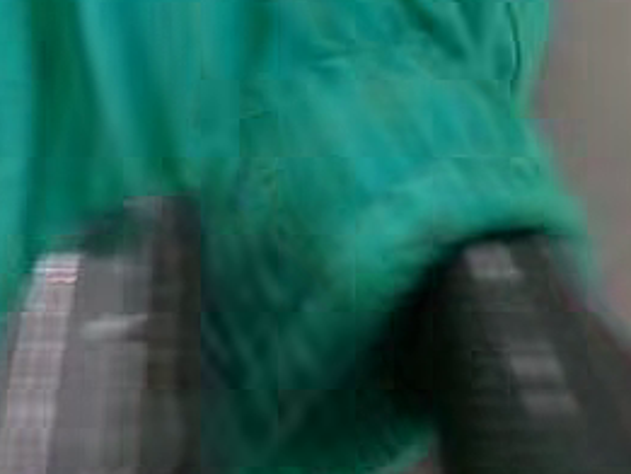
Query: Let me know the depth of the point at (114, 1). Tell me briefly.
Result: The point at (114, 1) sits about 10.0 cm away.
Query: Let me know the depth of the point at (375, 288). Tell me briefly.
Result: The point at (375, 288) sits about 7.6 cm away.
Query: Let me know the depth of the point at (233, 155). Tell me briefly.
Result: The point at (233, 155) sits about 8.7 cm away.
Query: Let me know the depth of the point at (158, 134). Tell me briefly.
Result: The point at (158, 134) sits about 9.7 cm away.
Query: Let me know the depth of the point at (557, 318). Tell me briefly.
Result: The point at (557, 318) sits about 7.1 cm away.
